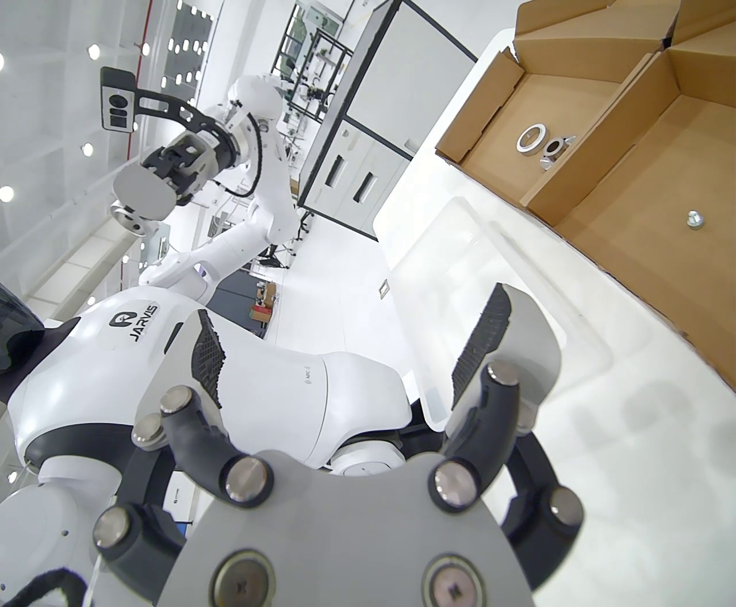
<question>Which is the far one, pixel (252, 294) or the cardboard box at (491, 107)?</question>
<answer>pixel (252, 294)</answer>
